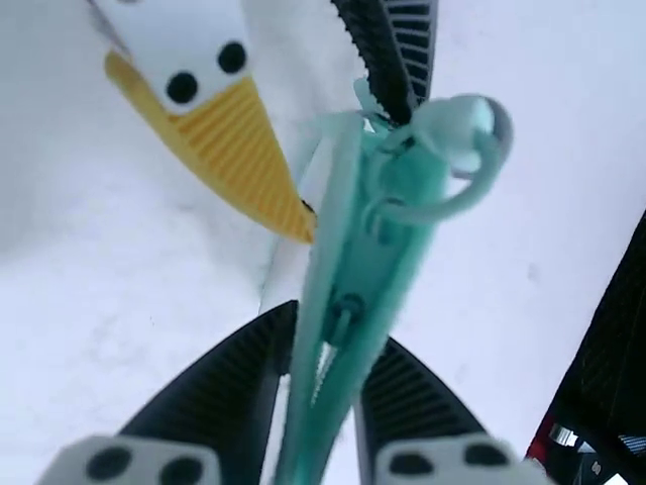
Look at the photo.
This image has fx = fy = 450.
Query: I need the actual distance from the surface at (513, 226) to the surface at (509, 277), not the on-screen one. Roughly is fine. Don't use digits.
Result: two inches
Query: I need the actual distance from the surface at (426, 361) to the surface at (564, 64), not the on-screen one. Roughly is fine. Don't use digits.
Result: ten inches
Query: I need the actual distance from the surface at (590, 250) to the surface at (333, 40), not the on-screen one. Roughly is fine. Don't use digits.
Result: twelve inches
Query: How far does the camera sit from the surface at (509, 277)? Roughly is fine. Don't use digits.
Result: fifteen inches
Query: Camera distance of the surface at (590, 250)? Roughly is fine. Don't use digits.
Result: seventeen inches
